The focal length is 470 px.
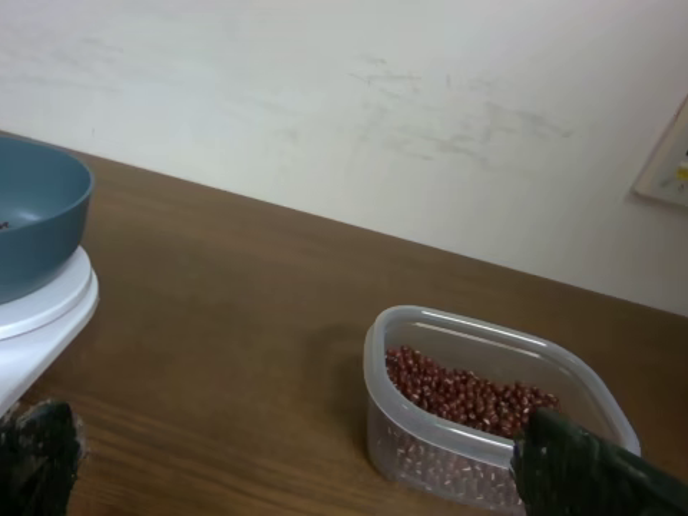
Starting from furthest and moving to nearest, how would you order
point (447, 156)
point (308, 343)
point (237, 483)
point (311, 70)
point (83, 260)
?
point (447, 156) → point (311, 70) → point (308, 343) → point (83, 260) → point (237, 483)

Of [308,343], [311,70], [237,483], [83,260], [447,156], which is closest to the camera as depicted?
[237,483]

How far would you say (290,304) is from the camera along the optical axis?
0.437 m

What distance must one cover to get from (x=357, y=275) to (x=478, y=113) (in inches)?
9.53

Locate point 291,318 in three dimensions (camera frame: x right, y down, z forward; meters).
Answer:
(-0.048, 0.055, 0.417)

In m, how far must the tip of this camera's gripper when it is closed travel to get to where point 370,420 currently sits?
0.214

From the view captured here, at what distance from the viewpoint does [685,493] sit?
65mm

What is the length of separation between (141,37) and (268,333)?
0.409m

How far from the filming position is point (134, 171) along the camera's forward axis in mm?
603

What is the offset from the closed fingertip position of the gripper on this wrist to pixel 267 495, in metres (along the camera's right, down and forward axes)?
(-0.036, 0.103, 0.171)

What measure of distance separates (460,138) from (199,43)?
33.5 cm

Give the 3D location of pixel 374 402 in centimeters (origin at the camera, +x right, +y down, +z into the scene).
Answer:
(1.7, 8.1, 26.3)

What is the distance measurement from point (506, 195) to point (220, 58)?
15.52 inches

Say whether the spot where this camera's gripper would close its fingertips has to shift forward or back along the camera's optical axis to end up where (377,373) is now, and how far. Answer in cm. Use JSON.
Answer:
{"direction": "forward", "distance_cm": 17.8}

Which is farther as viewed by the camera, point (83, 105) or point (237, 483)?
point (83, 105)

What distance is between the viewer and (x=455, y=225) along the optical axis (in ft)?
2.067

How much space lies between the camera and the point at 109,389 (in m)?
0.295

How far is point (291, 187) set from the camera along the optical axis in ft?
2.033

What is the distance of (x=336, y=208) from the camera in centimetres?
62.8

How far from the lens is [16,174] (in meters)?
0.346

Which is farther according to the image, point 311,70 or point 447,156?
point 447,156

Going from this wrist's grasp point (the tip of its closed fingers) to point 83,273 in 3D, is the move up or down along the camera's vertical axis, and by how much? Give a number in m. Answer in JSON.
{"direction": "up", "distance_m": 0.023}

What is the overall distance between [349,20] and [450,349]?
38.6cm

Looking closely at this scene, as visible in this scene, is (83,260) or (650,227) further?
(650,227)

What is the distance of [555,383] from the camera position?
0.344 m

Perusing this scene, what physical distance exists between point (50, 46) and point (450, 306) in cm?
58.3

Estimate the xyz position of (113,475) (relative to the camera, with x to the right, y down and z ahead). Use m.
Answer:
(-0.128, 0.121, 0.248)
